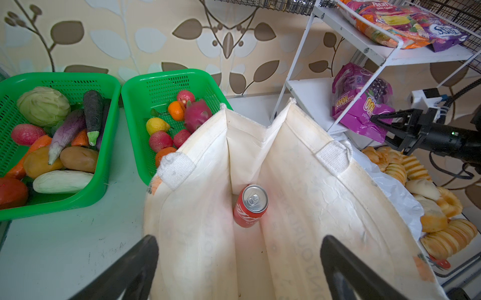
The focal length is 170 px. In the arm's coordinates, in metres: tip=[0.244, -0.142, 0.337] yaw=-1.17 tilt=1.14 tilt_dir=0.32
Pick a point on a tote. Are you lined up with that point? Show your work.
Tote: pixel (221, 260)
Going straight down, the gripper lands at: (212, 276)
Gap right in the image: about 0.015 m
Gap up in the image: about 0.023 m
Image right, in the arm's axes = (cos(yaw), sin(yaw)) = (cos(-1.17), sin(-1.17)) = (0.390, -0.921)
Image up, in the arm's axes = (-sin(yaw), cos(yaw)) = (0.921, 0.390)
Move = gap right * image right + gap up * image up = 0.015 * (0.390, -0.921) + 0.023 * (0.921, 0.390) = (0.027, -0.005) m
Goal = tip + move = (0.244, -0.142) + (0.027, -0.005) = (0.271, -0.147) m
Distance to move = sqrt(0.027^2 + (-0.005)^2) = 0.027 m
Lined up (within 0.02 m)? 0.027 >= 0.02, so no
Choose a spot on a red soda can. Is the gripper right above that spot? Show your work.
Red soda can: pixel (252, 200)
Going straight down, the gripper lands at: (212, 276)
Gap right in the image: about 0.066 m
Gap up in the image: about 0.113 m
Image right, in the arm's axes = (cos(yaw), sin(yaw)) = (cos(-1.17), sin(-1.17)) = (0.390, -0.921)
Image up, in the arm's axes = (-sin(yaw), cos(yaw)) = (0.921, 0.390)
Move = gap right * image right + gap up * image up = 0.066 * (0.390, -0.921) + 0.113 * (0.921, 0.390) = (0.130, -0.017) m
Goal = tip + move = (0.244, -0.142) + (0.130, -0.017) = (0.374, -0.159) m
Distance to move = sqrt(0.130^2 + (-0.017)^2) = 0.131 m
Lined up (within 0.02 m)? 0.131 >= 0.02, so no
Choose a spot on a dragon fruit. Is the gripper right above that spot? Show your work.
Dragon fruit: pixel (198, 114)
Going straight down, the gripper lands at: (212, 276)
Gap right in the image: about -0.073 m
Gap up in the image: about 0.343 m
Image right, in the arm's axes = (cos(yaw), sin(yaw)) = (cos(-1.17), sin(-1.17)) = (0.390, -0.921)
Image up, in the arm's axes = (-sin(yaw), cos(yaw)) = (0.921, 0.390)
Move = gap right * image right + gap up * image up = -0.073 * (0.390, -0.921) + 0.343 * (0.921, 0.390) = (0.287, 0.201) m
Goal = tip + move = (0.244, -0.142) + (0.287, 0.201) = (0.531, 0.059) m
Distance to move = sqrt(0.287^2 + 0.201^2) = 0.350 m
Lined up (within 0.02 m)? 0.350 >= 0.02, so no
